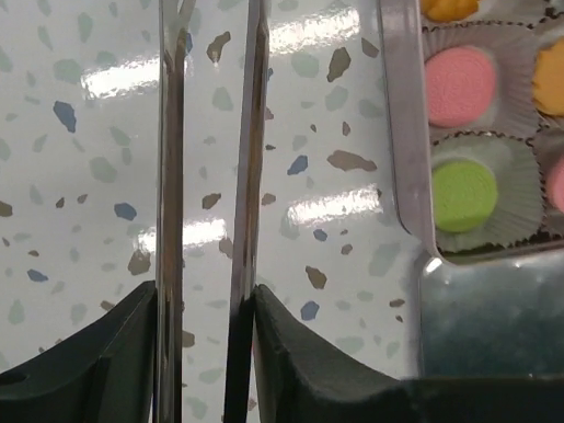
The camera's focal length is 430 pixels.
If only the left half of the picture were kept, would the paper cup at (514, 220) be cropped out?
yes
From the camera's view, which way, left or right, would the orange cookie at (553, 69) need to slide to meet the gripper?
left
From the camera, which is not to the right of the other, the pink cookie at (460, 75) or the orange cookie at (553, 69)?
the pink cookie
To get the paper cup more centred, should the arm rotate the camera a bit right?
yes
